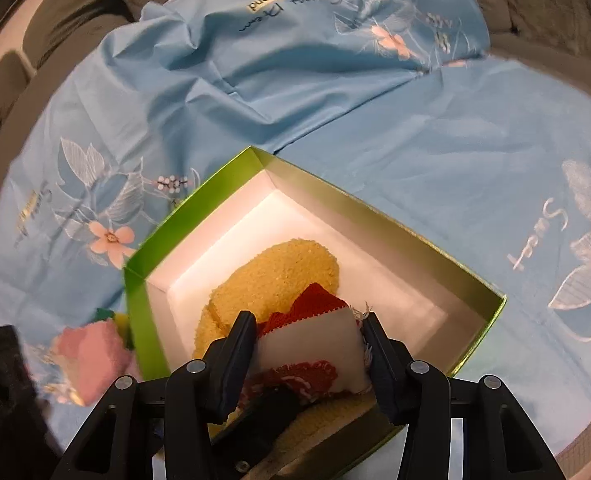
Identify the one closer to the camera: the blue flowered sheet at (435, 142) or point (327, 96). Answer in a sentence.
Comparing the blue flowered sheet at (435, 142) with point (327, 96), the nearer to the camera is the blue flowered sheet at (435, 142).
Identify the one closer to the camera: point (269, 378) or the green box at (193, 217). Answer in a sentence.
Comparing point (269, 378) with the green box at (193, 217), the nearer to the camera is point (269, 378).
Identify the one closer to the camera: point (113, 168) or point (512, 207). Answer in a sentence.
Comparing point (113, 168) with point (512, 207), the nearer to the camera is point (512, 207).
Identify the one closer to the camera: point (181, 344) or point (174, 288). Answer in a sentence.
Comparing point (181, 344) with point (174, 288), the nearer to the camera is point (181, 344).
